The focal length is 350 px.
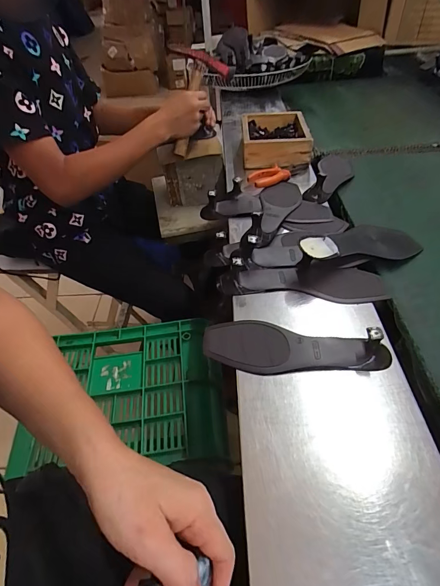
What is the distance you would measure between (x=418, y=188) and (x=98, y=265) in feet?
2.583

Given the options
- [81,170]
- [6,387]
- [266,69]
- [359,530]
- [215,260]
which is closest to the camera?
[6,387]

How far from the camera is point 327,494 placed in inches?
12.80

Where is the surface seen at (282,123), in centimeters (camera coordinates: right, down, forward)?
(16.0, -43.9, 89.5)

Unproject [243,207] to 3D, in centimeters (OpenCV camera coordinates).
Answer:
(4.4, -16.5, 66.5)

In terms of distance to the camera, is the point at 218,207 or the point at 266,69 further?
the point at 266,69

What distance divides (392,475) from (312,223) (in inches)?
16.70

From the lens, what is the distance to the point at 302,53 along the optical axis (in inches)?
50.91

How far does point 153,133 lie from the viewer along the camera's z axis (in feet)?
2.429

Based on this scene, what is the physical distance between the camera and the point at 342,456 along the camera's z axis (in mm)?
347

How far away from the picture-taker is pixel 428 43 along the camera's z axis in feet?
5.219

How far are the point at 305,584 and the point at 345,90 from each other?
164.7 cm

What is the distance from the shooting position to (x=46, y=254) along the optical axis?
87.8cm

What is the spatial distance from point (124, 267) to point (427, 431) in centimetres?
76.1

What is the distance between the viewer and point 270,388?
407 mm

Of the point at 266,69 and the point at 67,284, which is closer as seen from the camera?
the point at 266,69

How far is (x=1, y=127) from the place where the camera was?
2.079 ft

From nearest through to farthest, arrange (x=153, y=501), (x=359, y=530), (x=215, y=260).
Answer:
(x=153, y=501), (x=359, y=530), (x=215, y=260)

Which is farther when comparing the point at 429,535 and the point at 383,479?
the point at 383,479

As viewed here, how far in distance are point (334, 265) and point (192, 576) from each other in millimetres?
441

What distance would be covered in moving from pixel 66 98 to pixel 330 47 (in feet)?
4.084

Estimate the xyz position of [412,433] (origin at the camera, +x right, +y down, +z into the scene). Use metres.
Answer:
(0.201, 0.148, 0.363)

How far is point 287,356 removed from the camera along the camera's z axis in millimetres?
427
